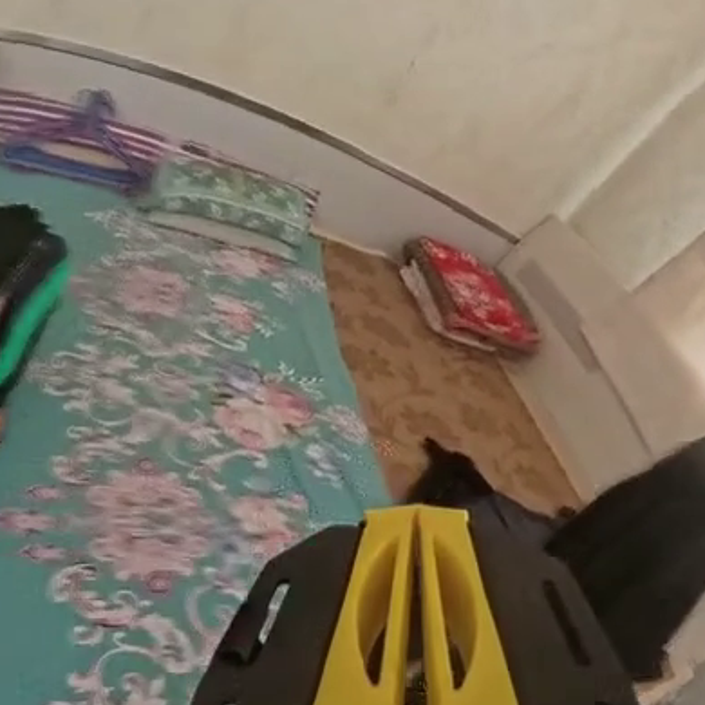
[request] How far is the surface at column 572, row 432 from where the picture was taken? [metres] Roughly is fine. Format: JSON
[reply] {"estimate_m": 1.92}
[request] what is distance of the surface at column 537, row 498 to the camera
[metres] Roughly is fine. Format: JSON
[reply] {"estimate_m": 1.50}
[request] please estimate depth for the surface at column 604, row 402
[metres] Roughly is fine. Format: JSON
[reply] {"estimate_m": 1.88}
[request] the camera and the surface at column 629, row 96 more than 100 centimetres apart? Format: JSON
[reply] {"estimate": true}
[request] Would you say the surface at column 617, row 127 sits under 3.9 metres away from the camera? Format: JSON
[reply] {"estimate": true}
